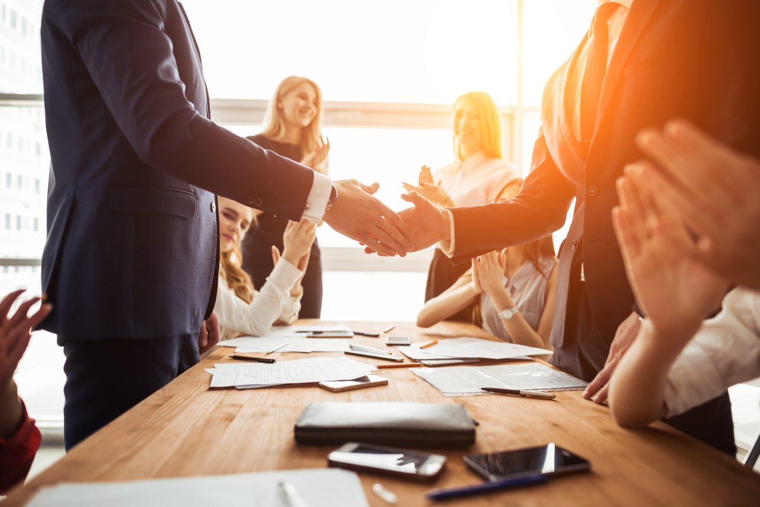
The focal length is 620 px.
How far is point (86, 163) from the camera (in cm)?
108.3
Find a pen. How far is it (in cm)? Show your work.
Location: (485, 487)
Opposite edges: (426, 496), (547, 478)
Size in pixels = sqrt((547 - 426)**2 + (496 - 478)**2) = 122 px
Real size ~ 11.6 cm
Distance from the camera = focal length * real size / size in pixels = 620 * 11.6 / 122 = 59.0 cm
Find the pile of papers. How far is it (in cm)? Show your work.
Location: (498, 378)
Opposite edges: (410, 368), (587, 382)
Size in pixels = sqrt((587 - 410)**2 + (382 - 368)**2) = 178 px
Real size ~ 29.7 cm
Distance from the camera = focal length * real size / size in pixels = 620 * 29.7 / 178 = 103.4 cm
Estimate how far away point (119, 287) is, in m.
1.07
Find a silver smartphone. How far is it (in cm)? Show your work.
Location: (387, 461)
Opposite edges: (327, 455), (443, 466)
Size in pixels = sqrt((443 - 327)**2 + (466 - 455)**2) = 117 px
Real size ~ 12.0 cm
Distance from the camera = focal length * real size / size in pixels = 620 * 12.0 / 117 = 63.6 cm
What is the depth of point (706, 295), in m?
0.62
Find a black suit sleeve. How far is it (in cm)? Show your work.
Location: (515, 212)
Opposite edges: (451, 259), (565, 178)
Size in pixels = sqrt((565 - 451)**2 + (259 - 178)**2) = 140 px
Real size ~ 30.4 cm
Distance from the camera = focal length * real size / size in pixels = 620 * 30.4 / 140 = 134.6 cm
